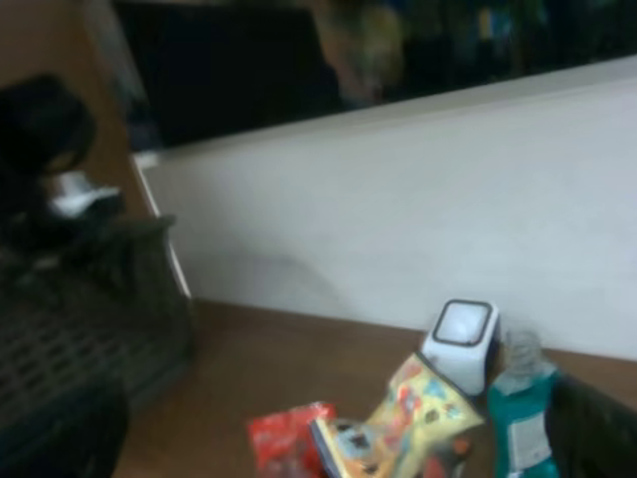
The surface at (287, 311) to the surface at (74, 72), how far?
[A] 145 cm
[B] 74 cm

[B]

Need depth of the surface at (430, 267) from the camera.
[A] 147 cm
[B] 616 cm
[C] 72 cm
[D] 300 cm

[C]

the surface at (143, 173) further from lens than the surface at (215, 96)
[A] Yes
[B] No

[A]

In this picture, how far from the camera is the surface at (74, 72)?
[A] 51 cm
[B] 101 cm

[B]

